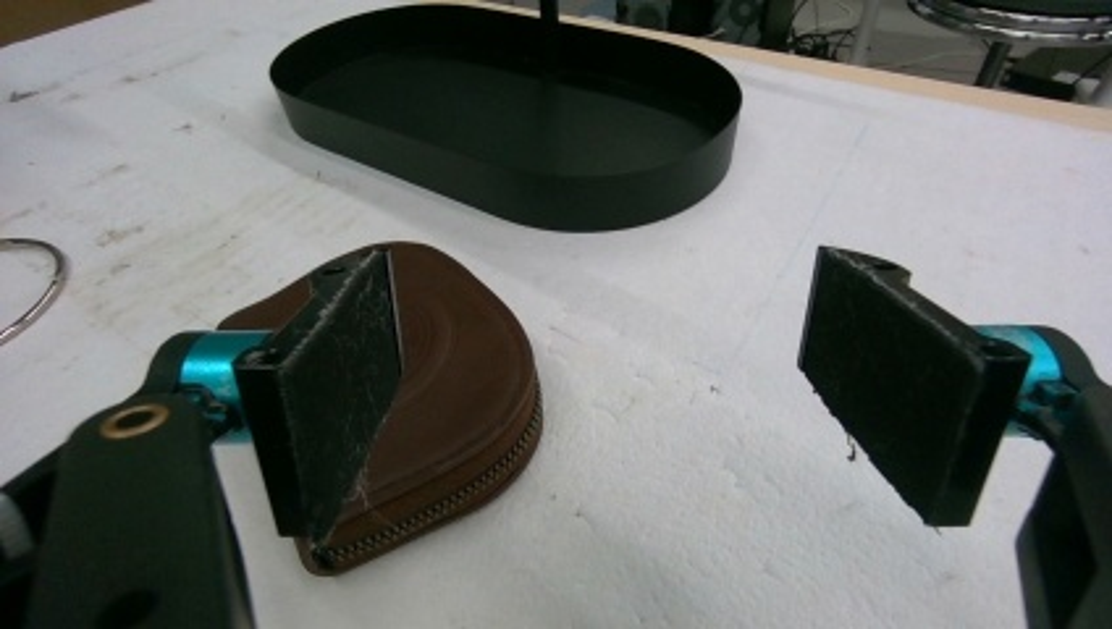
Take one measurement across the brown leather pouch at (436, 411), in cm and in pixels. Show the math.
True size ≈ 8.5 cm
Opposite edges: (405, 541), (470, 276)
Apparent size = √((470 − 405)² + (541 − 276)²) = 273 px
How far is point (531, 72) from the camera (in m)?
0.378
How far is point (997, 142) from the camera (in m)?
0.289
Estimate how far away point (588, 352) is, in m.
0.207
